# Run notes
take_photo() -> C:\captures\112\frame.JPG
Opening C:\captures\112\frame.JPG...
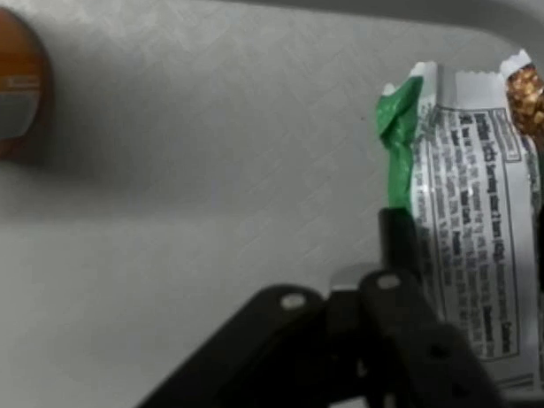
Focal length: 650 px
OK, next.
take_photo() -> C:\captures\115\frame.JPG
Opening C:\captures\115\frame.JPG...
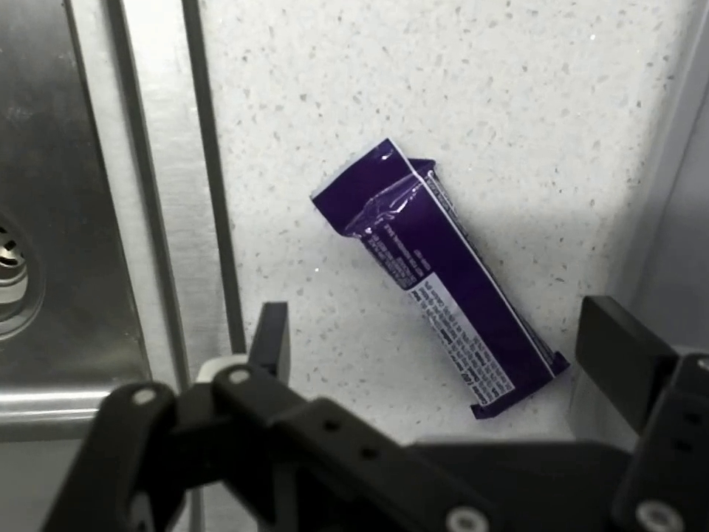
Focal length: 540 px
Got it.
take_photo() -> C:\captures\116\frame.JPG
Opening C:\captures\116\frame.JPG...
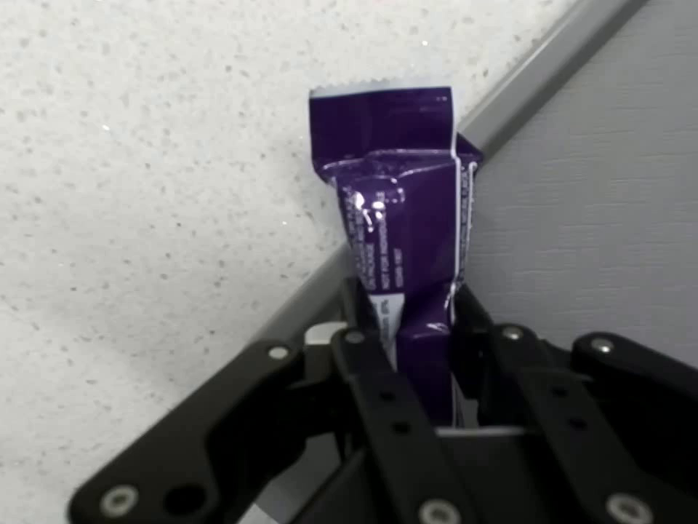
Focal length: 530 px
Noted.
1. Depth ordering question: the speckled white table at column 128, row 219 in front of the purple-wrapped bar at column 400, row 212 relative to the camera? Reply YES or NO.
NO
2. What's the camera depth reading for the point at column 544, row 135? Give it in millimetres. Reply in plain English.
The camera is 194 mm from the point at column 544, row 135.
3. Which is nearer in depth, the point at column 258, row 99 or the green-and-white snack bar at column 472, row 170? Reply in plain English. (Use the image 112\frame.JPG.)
The green-and-white snack bar at column 472, row 170 is nearer.
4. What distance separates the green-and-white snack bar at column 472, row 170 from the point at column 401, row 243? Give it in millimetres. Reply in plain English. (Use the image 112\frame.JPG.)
roughly 28 mm
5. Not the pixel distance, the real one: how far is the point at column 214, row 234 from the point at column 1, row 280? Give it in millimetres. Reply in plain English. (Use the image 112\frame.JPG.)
I'd say 91 mm.
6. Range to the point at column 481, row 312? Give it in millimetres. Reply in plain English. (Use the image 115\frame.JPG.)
It's about 231 mm away.
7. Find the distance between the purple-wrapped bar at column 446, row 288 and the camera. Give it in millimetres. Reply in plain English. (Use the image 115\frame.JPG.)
I'd estimate 226 mm.
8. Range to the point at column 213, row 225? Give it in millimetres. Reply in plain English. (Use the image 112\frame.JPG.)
I'd estimate 249 mm.
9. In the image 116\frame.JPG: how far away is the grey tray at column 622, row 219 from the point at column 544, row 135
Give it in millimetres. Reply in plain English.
They're about 44 mm apart.
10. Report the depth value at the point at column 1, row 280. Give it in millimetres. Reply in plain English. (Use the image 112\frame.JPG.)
Somewhere near 276 mm.
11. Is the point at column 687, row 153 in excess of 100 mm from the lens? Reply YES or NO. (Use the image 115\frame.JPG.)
YES
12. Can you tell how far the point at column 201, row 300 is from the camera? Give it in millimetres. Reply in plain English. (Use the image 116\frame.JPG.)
206 mm.
